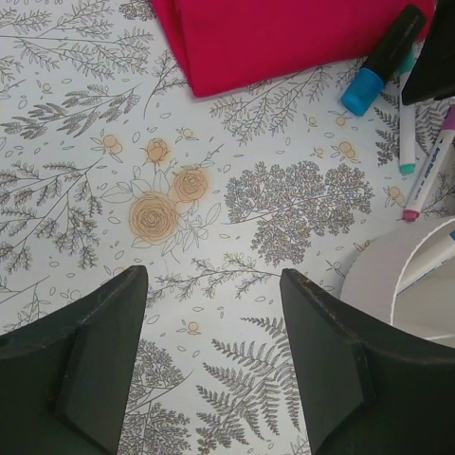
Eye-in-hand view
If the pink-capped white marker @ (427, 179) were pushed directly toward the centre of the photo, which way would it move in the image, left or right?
left
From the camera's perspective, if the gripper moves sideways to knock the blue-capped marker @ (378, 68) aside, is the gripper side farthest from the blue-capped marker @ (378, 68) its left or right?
left
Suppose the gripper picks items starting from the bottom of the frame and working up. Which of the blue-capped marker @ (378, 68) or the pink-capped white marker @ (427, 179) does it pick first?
the pink-capped white marker
